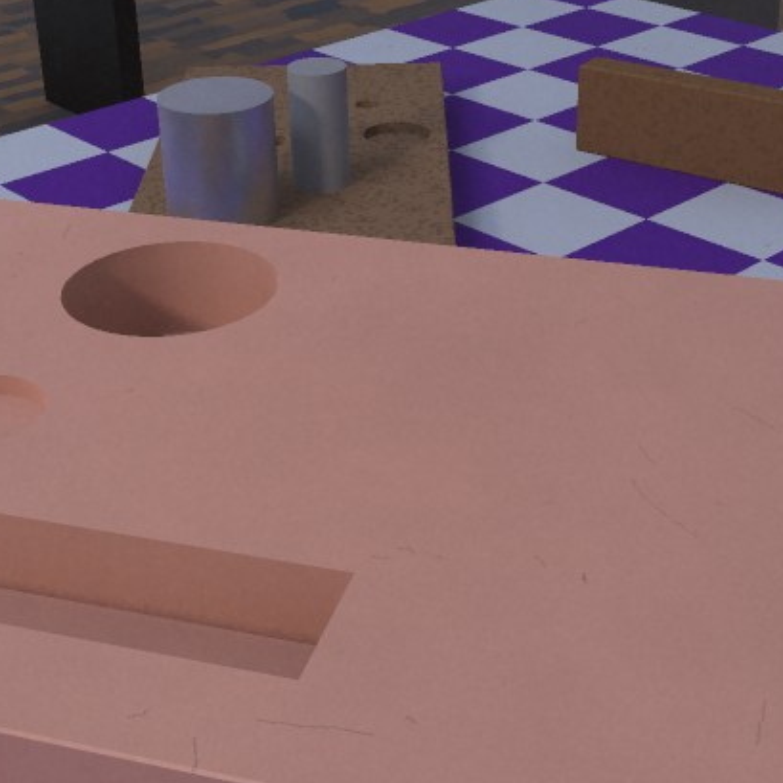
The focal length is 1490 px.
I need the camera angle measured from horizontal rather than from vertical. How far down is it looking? roughly 30 degrees
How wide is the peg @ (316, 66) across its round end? roughly 1.9 centimetres
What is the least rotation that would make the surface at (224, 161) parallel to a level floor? roughly 90 degrees
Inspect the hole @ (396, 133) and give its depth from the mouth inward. roughly 0.4 centimetres
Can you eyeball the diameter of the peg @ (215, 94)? roughly 3.6 centimetres
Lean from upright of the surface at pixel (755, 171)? roughly 0 degrees
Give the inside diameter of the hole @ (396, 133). roughly 2.4 centimetres
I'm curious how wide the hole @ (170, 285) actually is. roughly 4.8 centimetres
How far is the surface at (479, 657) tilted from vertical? roughly 90 degrees
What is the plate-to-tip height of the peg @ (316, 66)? roughly 4.1 centimetres
